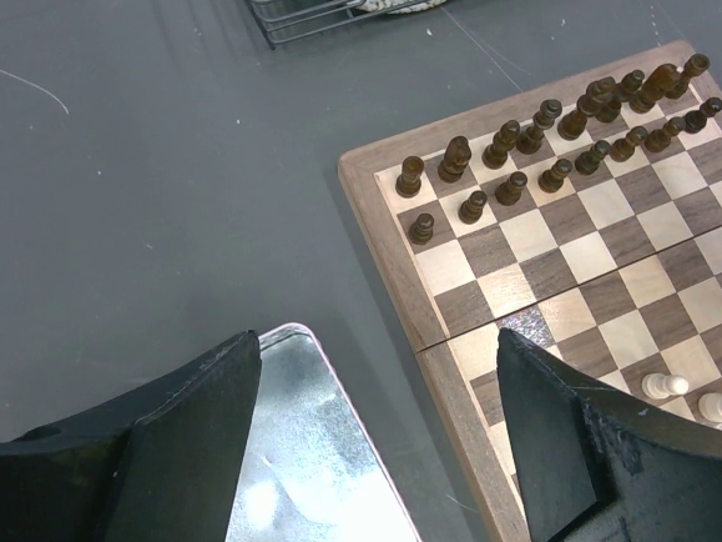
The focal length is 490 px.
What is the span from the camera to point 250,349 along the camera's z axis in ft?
0.45

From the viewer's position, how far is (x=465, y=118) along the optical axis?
13.54 inches

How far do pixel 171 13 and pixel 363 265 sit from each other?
0.26 metres

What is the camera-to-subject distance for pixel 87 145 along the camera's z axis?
357 millimetres

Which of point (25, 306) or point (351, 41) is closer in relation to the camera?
point (25, 306)

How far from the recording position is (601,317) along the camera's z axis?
0.31 meters

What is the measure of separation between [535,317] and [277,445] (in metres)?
0.18

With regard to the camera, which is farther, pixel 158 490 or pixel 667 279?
pixel 667 279

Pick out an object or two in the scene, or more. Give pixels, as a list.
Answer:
- clear tray (304,480)

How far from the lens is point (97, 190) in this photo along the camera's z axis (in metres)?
0.35

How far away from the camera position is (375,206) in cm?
32.4

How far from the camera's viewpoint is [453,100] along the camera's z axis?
375mm

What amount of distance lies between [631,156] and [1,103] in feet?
1.50

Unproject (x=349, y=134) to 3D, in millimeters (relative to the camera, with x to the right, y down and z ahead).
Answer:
(-8, -102, 365)

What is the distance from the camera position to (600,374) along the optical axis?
0.30m

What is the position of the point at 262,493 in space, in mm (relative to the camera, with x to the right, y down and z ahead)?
(-61, 137, 298)

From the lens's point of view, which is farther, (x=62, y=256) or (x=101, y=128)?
(x=101, y=128)

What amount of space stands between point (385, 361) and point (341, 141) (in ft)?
0.54
